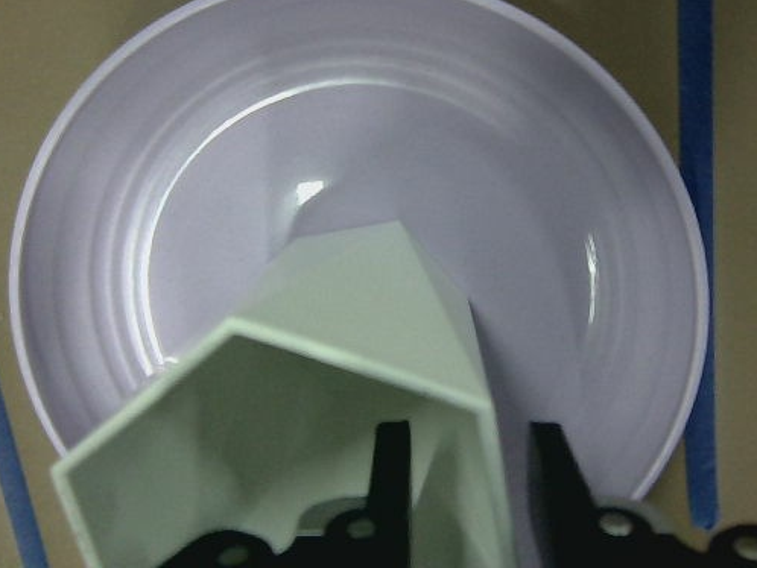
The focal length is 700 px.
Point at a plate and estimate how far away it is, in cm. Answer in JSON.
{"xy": [318, 100], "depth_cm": 20.7}
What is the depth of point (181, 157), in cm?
21.1
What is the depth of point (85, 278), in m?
0.215
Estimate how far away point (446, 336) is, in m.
0.178
